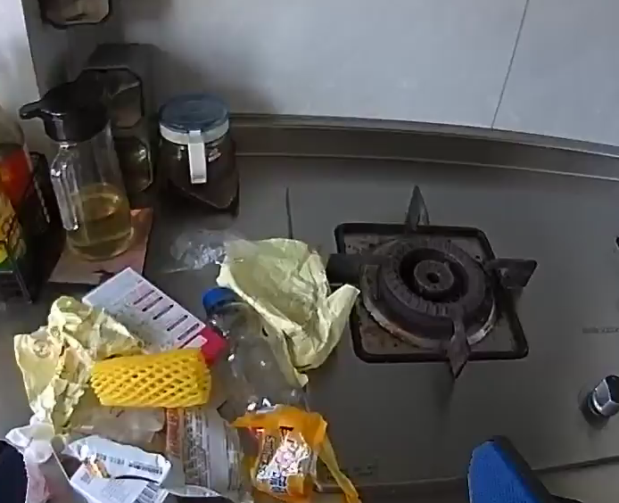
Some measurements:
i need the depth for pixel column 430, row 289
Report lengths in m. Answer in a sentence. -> The camera is separated from pixel column 430, row 289 by 0.566 metres.
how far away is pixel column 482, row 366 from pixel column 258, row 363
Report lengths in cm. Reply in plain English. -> Straight-line distance, pixel column 258, row 363 to pixel column 482, row 366: 23.1 centimetres.
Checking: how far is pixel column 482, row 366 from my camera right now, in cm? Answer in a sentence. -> Pixel column 482, row 366 appears at a camera distance of 52.7 centimetres.
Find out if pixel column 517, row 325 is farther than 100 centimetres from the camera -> No.
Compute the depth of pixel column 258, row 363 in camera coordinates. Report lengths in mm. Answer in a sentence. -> The distance from the camera to pixel column 258, row 363 is 457 millimetres.
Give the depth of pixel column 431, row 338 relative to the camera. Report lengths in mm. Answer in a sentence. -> The camera is separated from pixel column 431, row 338 by 542 millimetres.
